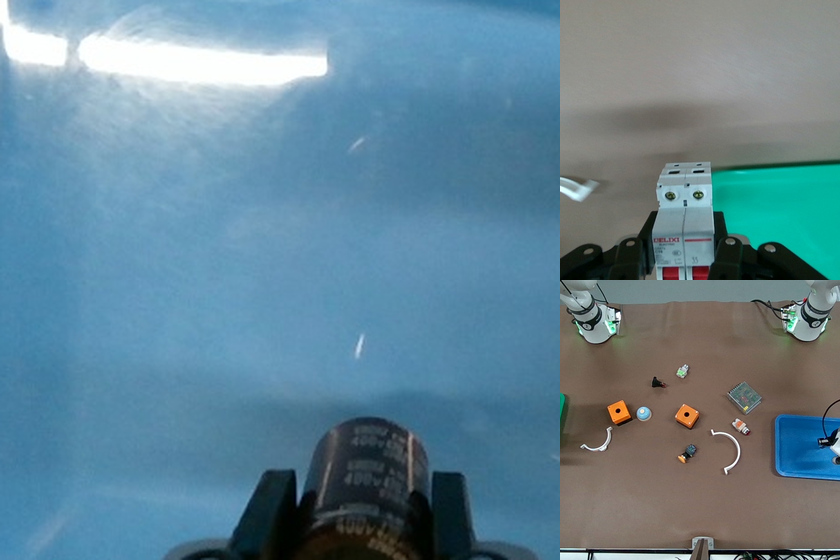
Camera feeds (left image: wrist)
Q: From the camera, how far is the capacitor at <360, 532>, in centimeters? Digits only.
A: 12.6
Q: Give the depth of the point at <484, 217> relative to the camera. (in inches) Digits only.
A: 7.1
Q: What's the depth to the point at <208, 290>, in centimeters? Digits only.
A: 19.8
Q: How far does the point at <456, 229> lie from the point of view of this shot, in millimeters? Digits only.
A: 182
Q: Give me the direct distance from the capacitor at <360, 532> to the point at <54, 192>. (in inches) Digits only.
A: 4.9
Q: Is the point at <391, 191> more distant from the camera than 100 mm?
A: yes
